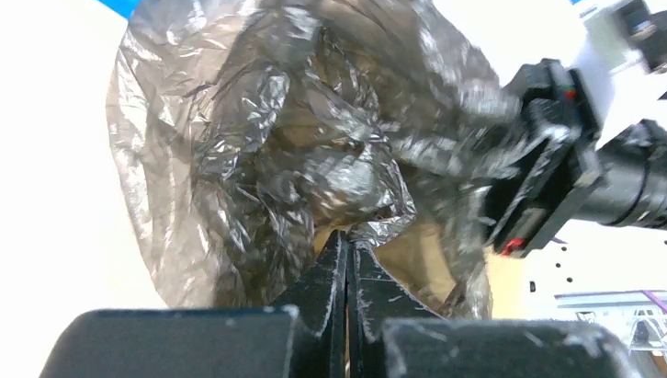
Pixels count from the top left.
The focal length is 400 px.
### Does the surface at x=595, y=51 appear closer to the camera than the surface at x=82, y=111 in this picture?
Yes.

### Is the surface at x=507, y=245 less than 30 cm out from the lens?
Yes.

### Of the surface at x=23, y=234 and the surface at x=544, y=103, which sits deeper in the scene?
surface at x=23, y=234

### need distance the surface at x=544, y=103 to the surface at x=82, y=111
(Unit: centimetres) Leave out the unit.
37.8

